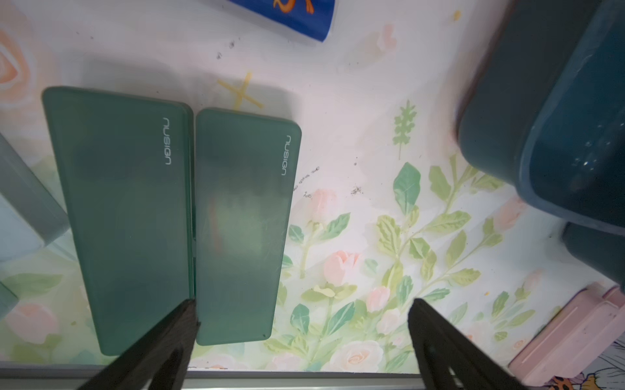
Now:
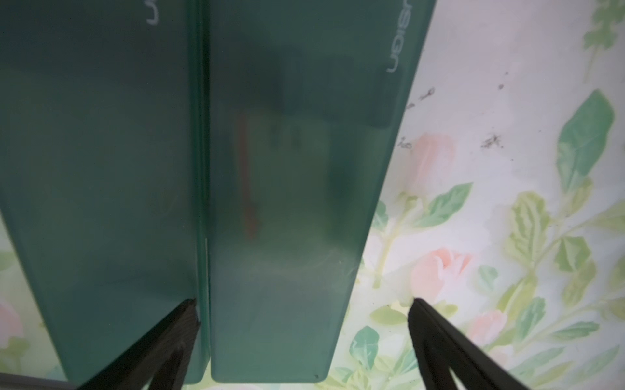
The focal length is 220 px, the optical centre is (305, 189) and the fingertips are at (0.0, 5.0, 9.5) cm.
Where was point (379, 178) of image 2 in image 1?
[285, 221]
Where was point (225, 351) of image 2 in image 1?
[206, 326]
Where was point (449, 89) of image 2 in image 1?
[327, 167]
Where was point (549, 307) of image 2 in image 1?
[414, 281]
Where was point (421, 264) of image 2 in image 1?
[328, 261]
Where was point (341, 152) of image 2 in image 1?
[264, 209]
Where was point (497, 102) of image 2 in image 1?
[354, 171]
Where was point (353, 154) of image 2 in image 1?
[271, 209]
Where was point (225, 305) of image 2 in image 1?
[205, 295]
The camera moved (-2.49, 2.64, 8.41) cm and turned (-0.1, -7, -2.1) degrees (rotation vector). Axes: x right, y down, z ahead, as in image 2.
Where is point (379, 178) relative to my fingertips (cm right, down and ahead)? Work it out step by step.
In image 1: (285, 221)
Lens distortion: small
Without the rotation = (285, 221) rotated by (0.1, 7, 2.1) degrees = (311, 220)
Parallax in x = 311 - 379 = -68 px
Pixels from centre = 311 - 305 = 6 px
Depth = (focal length * move right - pixels from centre * move ahead) / parallax = (220 * (-2.49) - 6 * 8.41) / (-68) = (-547.8 - 50.46) / (-68) = -598.26 / (-68) = 8.8 cm
Right of the camera = (x - centre x) * depth / focal length = (379 - 305) * 8.8 / 220 = 3.0 cm
Down from the camera = (y - centre y) * depth / focal length = (178 - 189) * 8.8 / 220 = -0.4 cm
Offset = (right, down, depth) - fingertips = (3.0, -0.4, 8.8) - (0.0, 5.0, 9.5) = (3.0, -5.4, -0.7) cm
Between the fingers? no
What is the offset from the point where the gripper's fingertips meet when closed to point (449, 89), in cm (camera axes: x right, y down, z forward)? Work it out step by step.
In image 1: (327, 167)
Lens distortion: small
Without the rotation = (327, 167) rotated by (0.1, 7, 2.1) degrees = (355, 167)
Parallax in x = 355 - 449 = -94 px
Pixels from centre = 355 - 305 = 50 px
Depth = (focal length * move right - pixels from centre * move ahead) / parallax = (220 * (-2.49) - 50 * 8.41) / (-94) = (-547.8 - 420.5) / (-94) = -968.3 / (-94) = 10.3 cm
Right of the camera ~ 6.8 cm
Down from the camera ~ -4.4 cm
Offset = (right, down, depth) - fingertips = (6.8, -4.4, 10.3) - (0.0, 5.0, 9.5) = (6.8, -9.4, 0.8) cm
Between the fingers? no
